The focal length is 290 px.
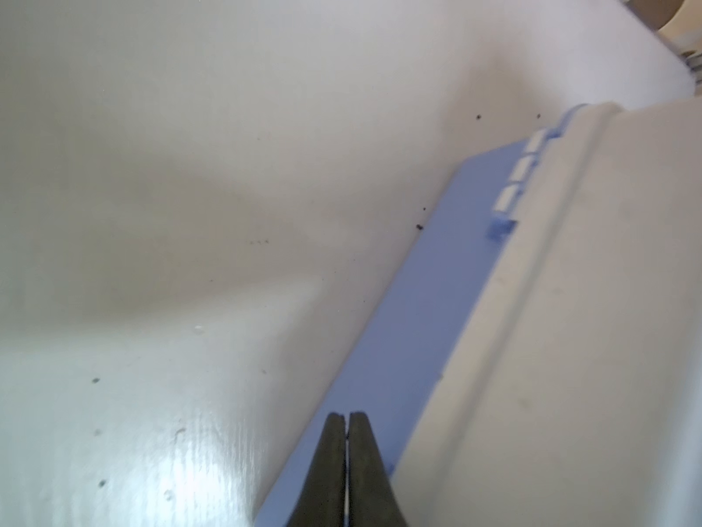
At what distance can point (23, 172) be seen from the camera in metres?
0.10

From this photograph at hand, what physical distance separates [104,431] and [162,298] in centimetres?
5.2

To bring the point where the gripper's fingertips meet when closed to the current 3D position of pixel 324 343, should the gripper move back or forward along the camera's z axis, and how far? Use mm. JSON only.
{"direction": "forward", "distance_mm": 64}

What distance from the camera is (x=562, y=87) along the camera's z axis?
25.9cm

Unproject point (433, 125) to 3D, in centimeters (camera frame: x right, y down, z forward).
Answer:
(5.2, -8.2, 18.7)

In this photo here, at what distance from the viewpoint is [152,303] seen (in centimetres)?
11.9

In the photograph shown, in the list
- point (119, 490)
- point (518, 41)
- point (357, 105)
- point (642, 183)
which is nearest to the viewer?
point (642, 183)

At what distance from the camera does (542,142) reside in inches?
4.76

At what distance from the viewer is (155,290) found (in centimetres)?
11.9

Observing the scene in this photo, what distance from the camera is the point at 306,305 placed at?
152 millimetres

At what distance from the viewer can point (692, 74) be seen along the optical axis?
16.79 inches

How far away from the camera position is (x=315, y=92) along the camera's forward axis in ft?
0.48

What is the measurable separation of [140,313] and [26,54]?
0.09 m

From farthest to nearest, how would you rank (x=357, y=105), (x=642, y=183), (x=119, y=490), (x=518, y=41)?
(x=518, y=41)
(x=357, y=105)
(x=119, y=490)
(x=642, y=183)

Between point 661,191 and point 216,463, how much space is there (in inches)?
7.59

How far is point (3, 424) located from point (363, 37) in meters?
0.22

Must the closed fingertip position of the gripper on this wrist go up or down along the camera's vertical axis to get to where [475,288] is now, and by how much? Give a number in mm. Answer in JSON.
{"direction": "up", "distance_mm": 42}

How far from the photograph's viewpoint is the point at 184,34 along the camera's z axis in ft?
0.39

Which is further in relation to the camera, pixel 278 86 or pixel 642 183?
pixel 278 86

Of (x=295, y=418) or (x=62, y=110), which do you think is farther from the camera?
(x=295, y=418)

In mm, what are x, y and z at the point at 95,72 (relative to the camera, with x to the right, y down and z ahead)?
(-93, -65, 105)

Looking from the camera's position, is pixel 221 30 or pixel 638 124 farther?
pixel 221 30

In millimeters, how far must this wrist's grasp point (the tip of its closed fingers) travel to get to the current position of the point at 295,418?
69

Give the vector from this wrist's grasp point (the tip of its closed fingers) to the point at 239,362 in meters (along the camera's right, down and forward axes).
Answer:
(-0.050, -0.007, 0.043)

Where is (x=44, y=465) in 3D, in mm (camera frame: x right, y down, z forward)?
(-112, 69, 106)

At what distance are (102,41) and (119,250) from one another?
2.80 inches
